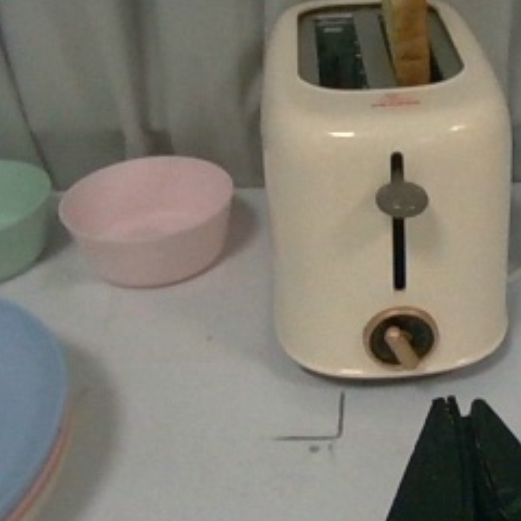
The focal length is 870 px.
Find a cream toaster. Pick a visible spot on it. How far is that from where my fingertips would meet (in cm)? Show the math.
Where the fingertips would meet: pixel (422, 417), depth ≈ 10.0 cm
Cream toaster: pixel (385, 174), depth ≈ 41.1 cm
Forward = object depth - fingertip depth = 41.1 - 10.0 = 31.1 cm
Right of the fingertips ≈ 0.7 cm
Down from the fingertips ≈ -4.6 cm
Straight-line distance = √(forward² + right² + down²) = √(31.1² + 0.7² + (-4.6)²) = 31.4 cm
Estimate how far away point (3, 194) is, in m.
0.65
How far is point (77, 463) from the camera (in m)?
0.44
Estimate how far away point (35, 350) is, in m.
0.46
